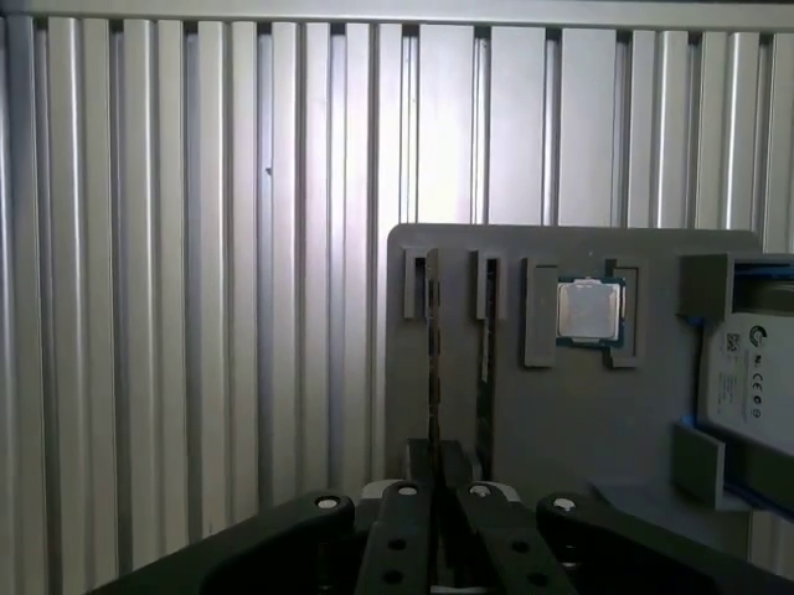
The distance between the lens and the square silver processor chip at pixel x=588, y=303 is 256 mm.
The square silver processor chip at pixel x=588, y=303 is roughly 32 mm across.
